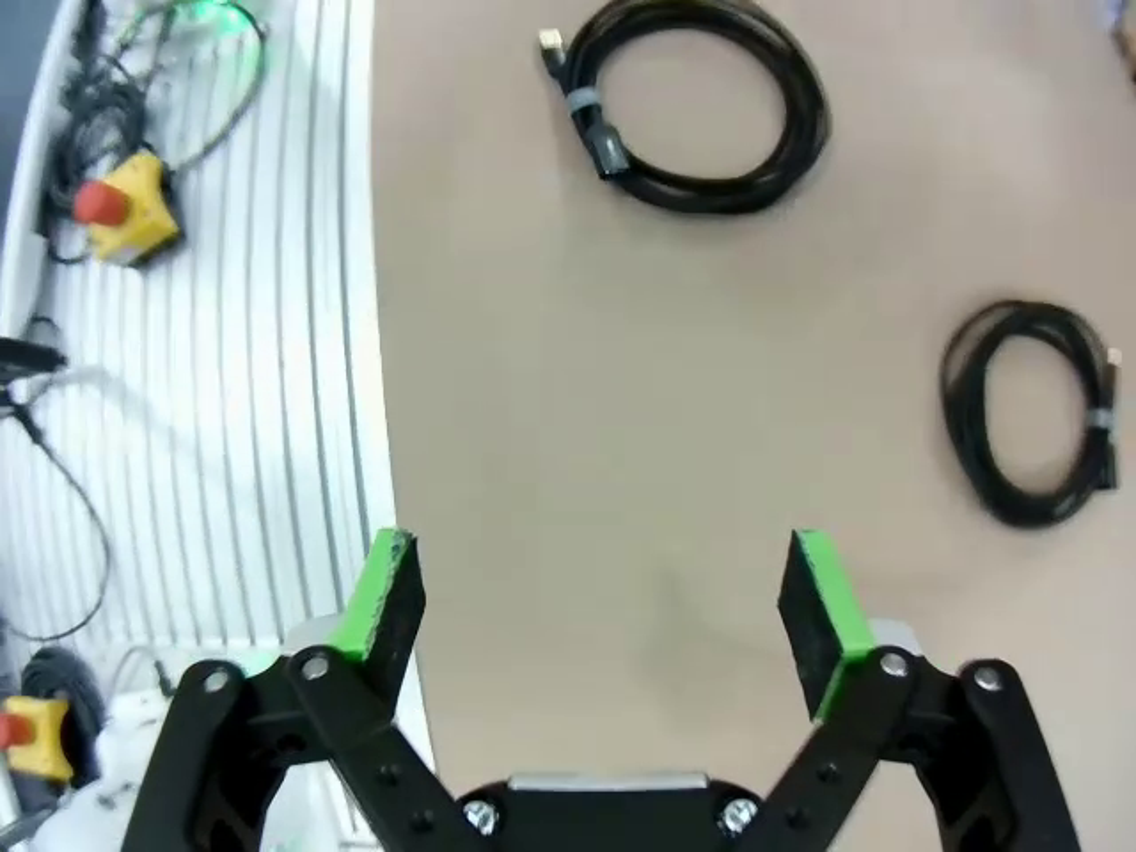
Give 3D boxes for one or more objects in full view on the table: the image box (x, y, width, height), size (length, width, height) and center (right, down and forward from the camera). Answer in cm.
- coiled black cable: [939, 300, 181, 229], [14.8, 13.2, 1.8], [28.0, -0.9, 30.9] cm

